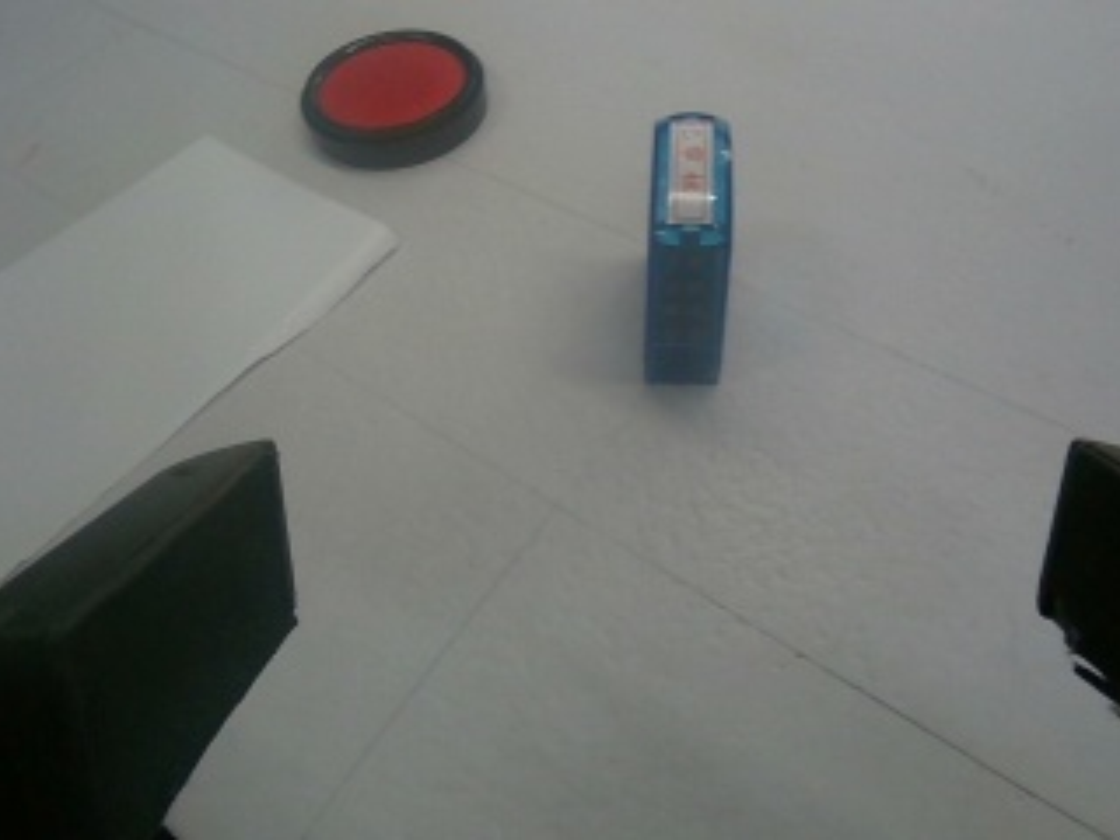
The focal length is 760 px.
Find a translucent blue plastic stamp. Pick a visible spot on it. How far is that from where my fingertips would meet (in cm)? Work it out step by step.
Where the fingertips would meet: pixel (653, 463), depth ≈ 11.2 cm
Translucent blue plastic stamp: pixel (691, 243), depth ≈ 17.3 cm
Ahead = object depth − fingertip depth = 17.3 − 11.2 = 6.1 cm
Right of the fingertips ≈ 1.3 cm
Down from the fingertips ≈ -4.6 cm
Distance = √(ahead² + right² + down²) = √(6.1² + 1.3² + (-4.6)²) = 7.7 cm
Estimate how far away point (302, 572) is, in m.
0.193
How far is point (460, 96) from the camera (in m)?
0.275
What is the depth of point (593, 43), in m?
0.310
